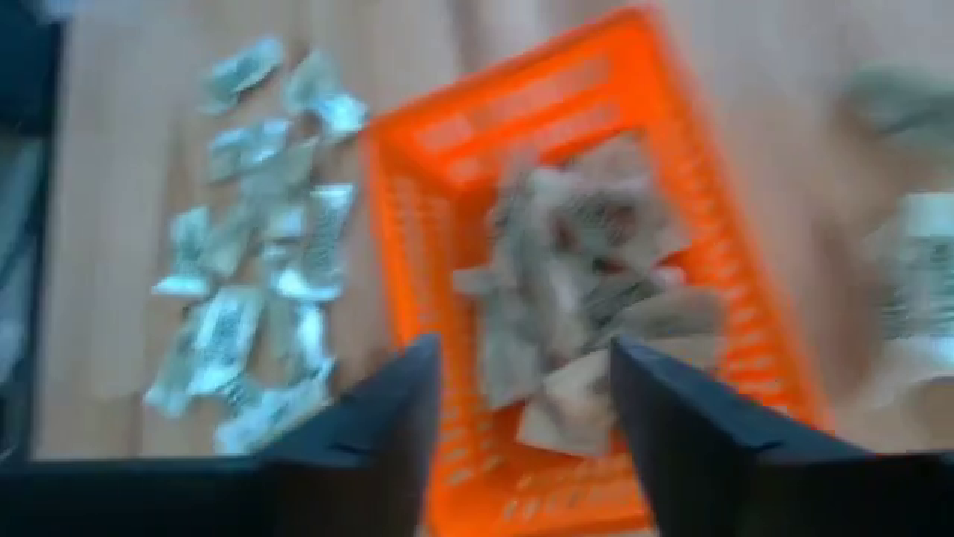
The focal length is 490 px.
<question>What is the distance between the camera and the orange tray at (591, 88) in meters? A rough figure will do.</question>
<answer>about 0.18 m</answer>
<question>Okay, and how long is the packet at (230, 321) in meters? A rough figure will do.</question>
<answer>about 0.06 m</answer>
